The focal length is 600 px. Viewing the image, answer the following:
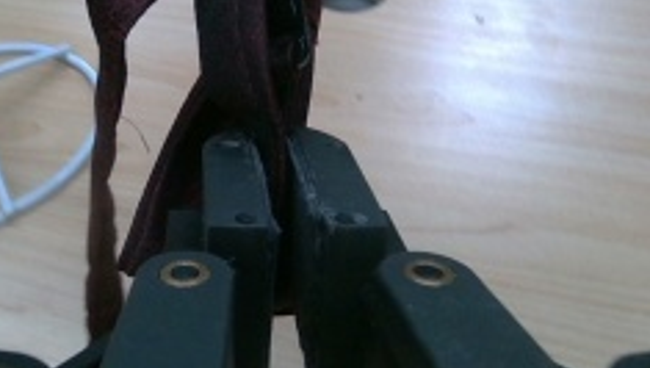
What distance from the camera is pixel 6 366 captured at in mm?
57

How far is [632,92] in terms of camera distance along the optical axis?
1.086 ft

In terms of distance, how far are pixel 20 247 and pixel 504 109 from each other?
0.794ft

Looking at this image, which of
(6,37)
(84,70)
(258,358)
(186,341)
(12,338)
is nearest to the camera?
(186,341)

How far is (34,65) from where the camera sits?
0.323 metres

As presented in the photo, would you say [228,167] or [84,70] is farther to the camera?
[84,70]

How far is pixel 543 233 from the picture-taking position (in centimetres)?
27.2

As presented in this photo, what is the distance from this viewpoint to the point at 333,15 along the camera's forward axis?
0.365m

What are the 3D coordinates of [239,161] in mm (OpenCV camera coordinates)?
(-14, -3, 94)

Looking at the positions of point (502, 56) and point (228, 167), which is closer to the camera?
point (228, 167)

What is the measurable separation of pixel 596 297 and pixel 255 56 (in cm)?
20.5

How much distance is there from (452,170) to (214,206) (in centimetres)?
22.2

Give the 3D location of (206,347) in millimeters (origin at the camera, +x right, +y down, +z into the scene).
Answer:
(-12, 16, 60)

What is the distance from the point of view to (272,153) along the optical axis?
0.101 metres

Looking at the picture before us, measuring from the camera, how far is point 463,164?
0.294 metres

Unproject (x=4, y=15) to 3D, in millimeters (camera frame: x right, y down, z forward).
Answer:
(-206, -108, 354)

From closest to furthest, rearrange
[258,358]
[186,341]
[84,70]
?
[186,341], [258,358], [84,70]

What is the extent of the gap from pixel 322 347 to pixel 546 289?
19.4 centimetres

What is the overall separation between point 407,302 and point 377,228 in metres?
0.012

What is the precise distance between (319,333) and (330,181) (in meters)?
0.022

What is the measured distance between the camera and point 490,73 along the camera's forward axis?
1.102 feet

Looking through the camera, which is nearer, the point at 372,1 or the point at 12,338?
the point at 12,338

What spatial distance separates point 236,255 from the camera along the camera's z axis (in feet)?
0.257
